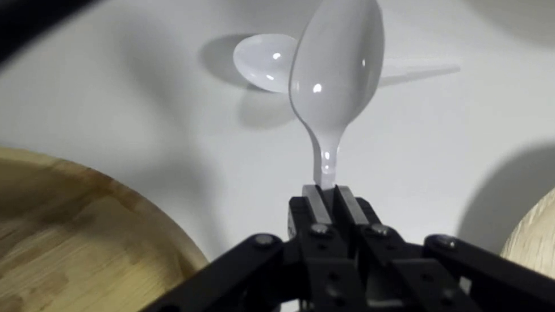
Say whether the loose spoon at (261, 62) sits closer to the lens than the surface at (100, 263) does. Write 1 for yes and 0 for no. 0
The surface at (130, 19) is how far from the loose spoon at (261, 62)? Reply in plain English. 0.081 m or so.
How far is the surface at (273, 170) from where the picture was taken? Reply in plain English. Its depth is about 0.229 m.
